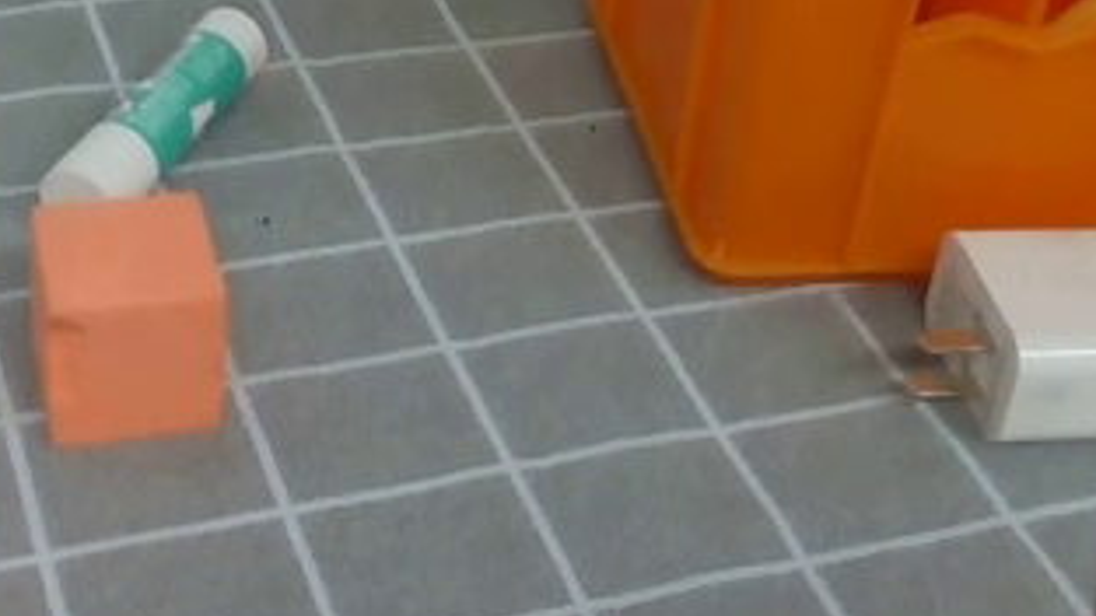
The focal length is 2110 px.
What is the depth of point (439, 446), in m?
0.459
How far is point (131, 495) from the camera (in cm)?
44.1
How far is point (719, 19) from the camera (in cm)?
49.3
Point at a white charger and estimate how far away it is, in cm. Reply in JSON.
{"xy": [1066, 330], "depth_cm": 46.1}
